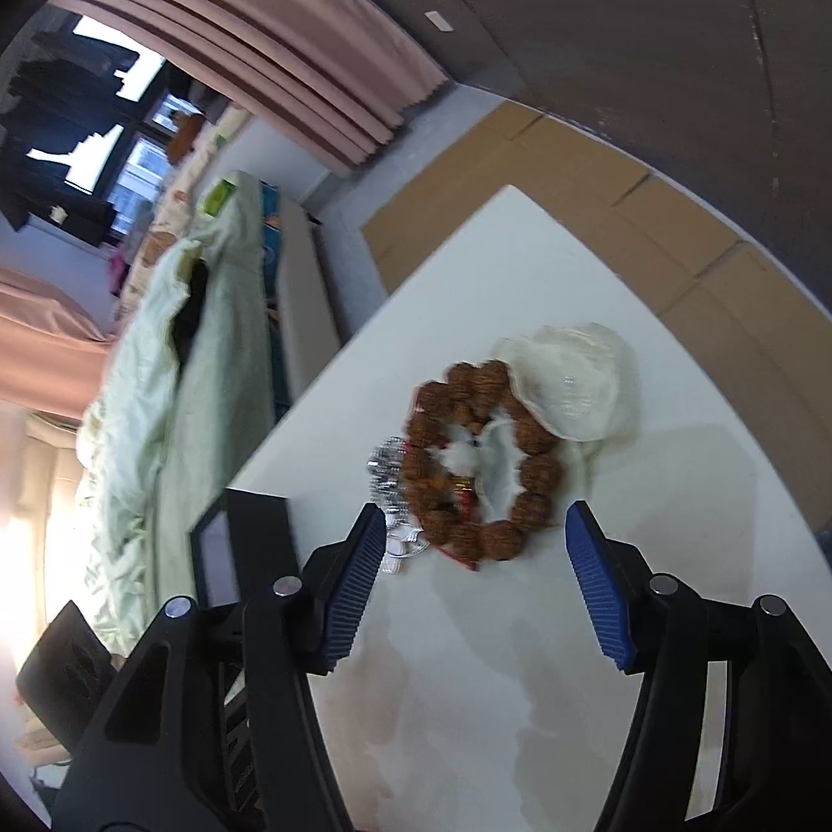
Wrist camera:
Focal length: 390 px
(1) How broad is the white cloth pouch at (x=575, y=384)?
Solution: 0.058 meters
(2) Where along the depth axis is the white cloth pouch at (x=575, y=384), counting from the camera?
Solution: 0.176 meters
